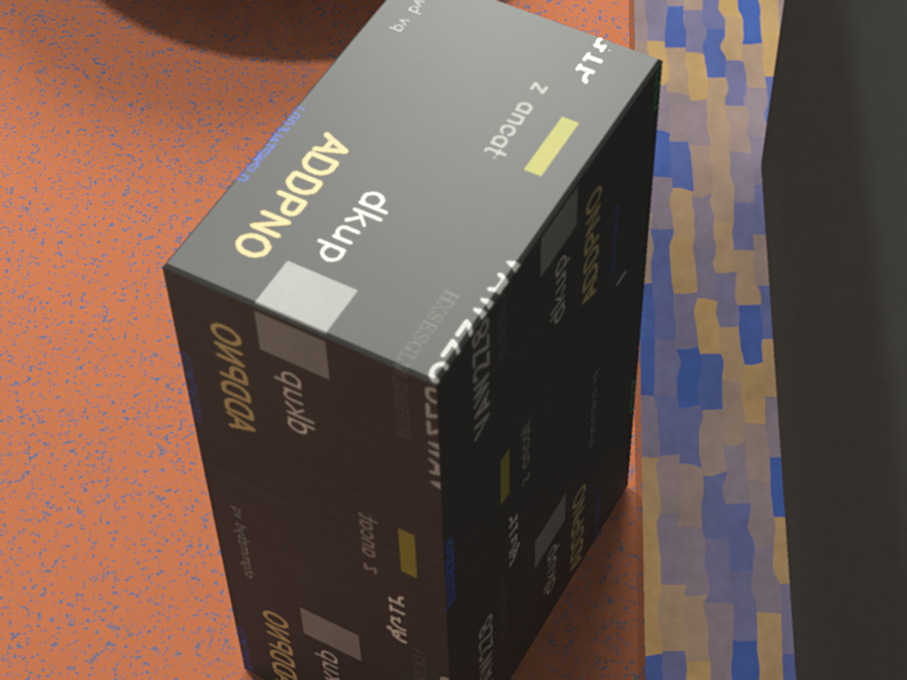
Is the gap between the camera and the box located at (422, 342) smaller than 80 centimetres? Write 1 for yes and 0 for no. 1
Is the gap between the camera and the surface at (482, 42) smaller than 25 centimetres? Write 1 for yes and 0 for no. 0
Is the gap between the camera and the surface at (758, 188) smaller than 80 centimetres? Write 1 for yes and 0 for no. 0
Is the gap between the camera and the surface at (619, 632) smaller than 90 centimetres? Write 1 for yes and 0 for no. 1
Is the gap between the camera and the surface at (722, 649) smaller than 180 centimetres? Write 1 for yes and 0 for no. 1
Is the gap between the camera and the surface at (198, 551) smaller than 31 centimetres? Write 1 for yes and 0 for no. 0
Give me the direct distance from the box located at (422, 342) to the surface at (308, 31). It comes to 30.6 centimetres.
